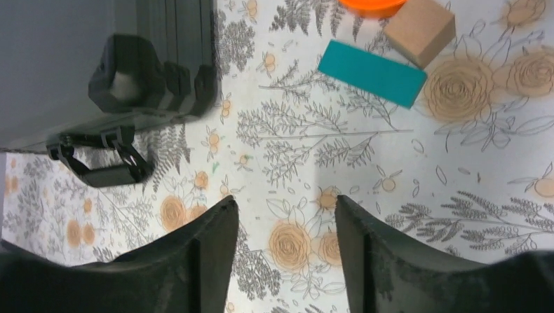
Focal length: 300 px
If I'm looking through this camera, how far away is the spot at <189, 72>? About 10.3 in.
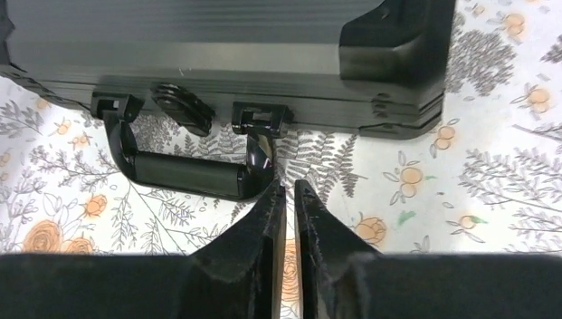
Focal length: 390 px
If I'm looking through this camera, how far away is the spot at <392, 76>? About 6.8 in.
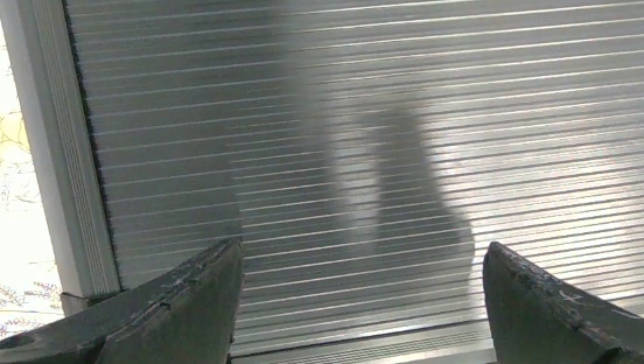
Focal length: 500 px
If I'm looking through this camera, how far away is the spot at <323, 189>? About 6.0 in.
